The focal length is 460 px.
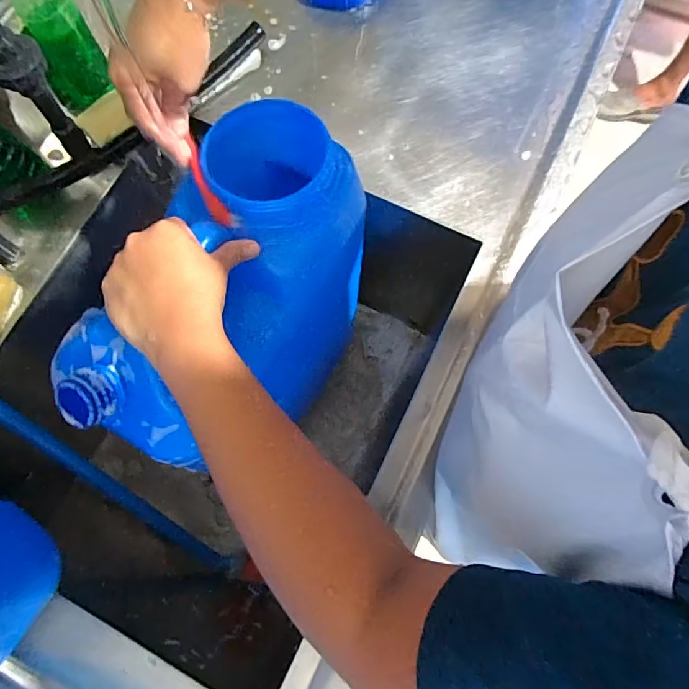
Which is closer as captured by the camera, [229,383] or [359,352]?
[229,383]

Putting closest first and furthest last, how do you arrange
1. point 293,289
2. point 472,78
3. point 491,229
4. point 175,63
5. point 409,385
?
point 175,63 < point 293,289 < point 491,229 < point 472,78 < point 409,385

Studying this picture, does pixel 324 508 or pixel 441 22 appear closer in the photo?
pixel 324 508

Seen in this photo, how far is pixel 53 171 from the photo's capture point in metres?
0.500

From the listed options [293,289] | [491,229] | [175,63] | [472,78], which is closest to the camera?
[175,63]

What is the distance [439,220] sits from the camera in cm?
53.8

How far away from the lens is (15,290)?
49.2cm

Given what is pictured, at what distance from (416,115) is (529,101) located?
0.140m

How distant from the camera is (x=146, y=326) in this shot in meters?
0.299

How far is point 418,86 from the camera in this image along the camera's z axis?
1.922 ft

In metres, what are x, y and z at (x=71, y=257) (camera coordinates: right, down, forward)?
(-0.330, -0.105, 0.532)

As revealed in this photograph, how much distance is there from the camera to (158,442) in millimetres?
347

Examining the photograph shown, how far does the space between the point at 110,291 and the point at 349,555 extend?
0.234 meters

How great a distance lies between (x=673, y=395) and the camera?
17.7 centimetres

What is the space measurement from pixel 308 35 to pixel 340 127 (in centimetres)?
15.4

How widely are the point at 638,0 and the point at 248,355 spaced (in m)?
0.674

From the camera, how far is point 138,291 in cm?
29.9

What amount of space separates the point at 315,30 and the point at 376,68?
103mm

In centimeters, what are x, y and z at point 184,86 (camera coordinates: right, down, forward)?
(-12.2, -19.5, 33.9)

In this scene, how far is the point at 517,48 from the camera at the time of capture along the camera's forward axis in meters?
0.606

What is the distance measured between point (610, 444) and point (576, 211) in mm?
166

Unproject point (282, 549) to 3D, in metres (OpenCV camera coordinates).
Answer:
(-0.035, 0.113, 0.253)
